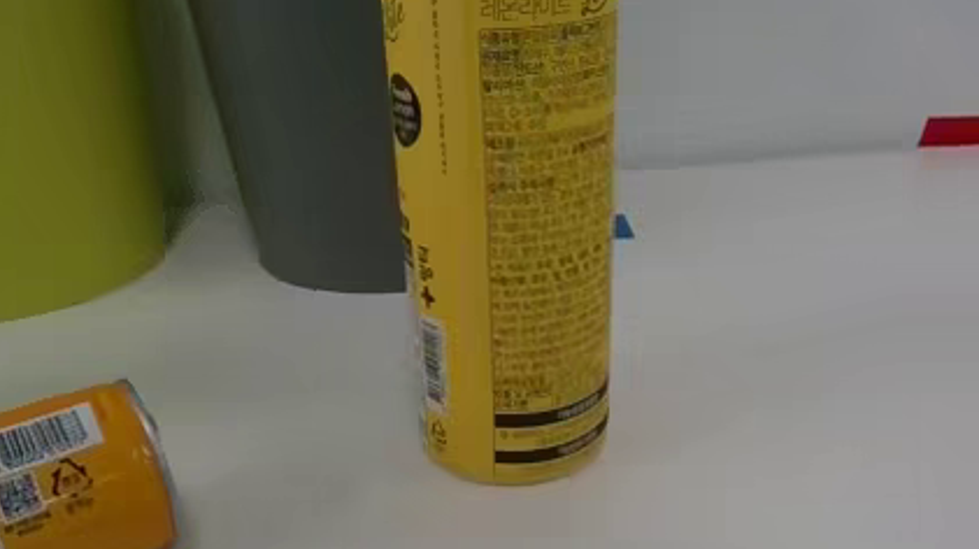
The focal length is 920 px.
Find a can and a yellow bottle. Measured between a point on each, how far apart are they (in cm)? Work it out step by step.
Can: at (10, 515), depth ≈ 23.1 cm
Yellow bottle: at (498, 138), depth ≈ 23.2 cm
Gap across the image ≈ 15.7 cm
Depth gap = 23.2 − 23.1 = 0.1 cm
Straight-line distance = √(gap across the image² + depth gap²) = √(15.7² + 0.1²) = 15.7 cm
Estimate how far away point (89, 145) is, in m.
0.43
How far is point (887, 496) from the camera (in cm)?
27.3
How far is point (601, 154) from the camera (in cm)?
24.6
